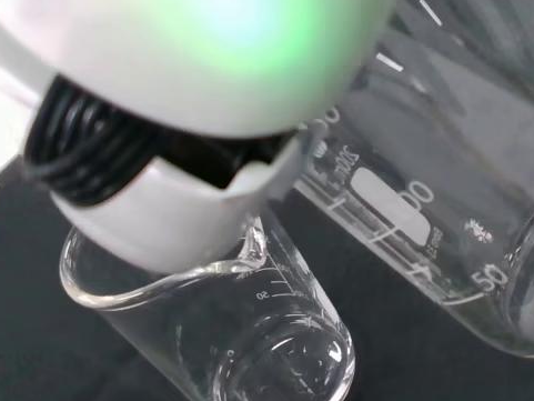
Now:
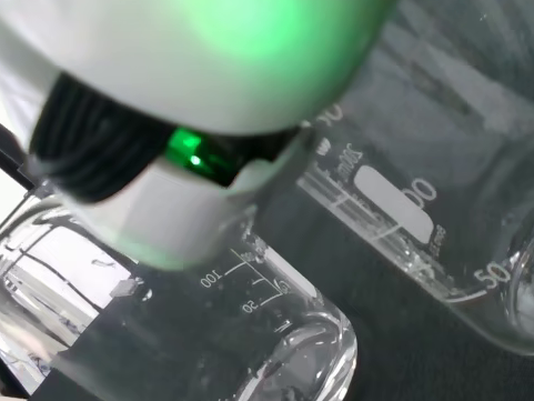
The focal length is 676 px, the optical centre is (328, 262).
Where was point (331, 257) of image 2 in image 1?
[322, 247]
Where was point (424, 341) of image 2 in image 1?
[418, 375]
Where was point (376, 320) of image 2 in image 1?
[373, 336]
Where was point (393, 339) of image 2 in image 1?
[389, 361]
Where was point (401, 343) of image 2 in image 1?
[396, 368]
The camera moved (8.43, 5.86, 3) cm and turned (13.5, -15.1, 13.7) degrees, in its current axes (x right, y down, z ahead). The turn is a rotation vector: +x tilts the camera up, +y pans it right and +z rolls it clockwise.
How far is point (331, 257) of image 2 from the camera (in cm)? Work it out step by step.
Same point in image 1: (322, 247)
Lens distortion: small
Corrected for the turn = (322, 247) rotated by (-13.5, 15.1, -13.7) degrees = (521, 390)
Parallax in x = 521 - 331 = 190 px
Pixels from centre = 521 - 328 = 193 px
Depth = (focal length × move right - pixels from centre × move ahead) / parallax = (676 × 8.43 - 193 × 3) / 190 = (5698.68 - 579) / 190 = 5119.68 / 190 = 26.9 cm
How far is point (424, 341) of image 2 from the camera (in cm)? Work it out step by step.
Same point in image 1: (418, 375)
Lens distortion: small
Corrected for the turn = (418, 375) rotated by (-13.5, 15.1, -13.7) degrees = (673, 512)
Parallax in x = 673 - 424 = 249 px
Pixels from centre = 673 - 328 = 345 px
Depth = (focal length × move right - pixels from centre × move ahead) / parallax = (676 × 8.43 - 345 × 3) / 249 = (5698.68 - 1035) / 249 = 4663.68 / 249 = 18.7 cm
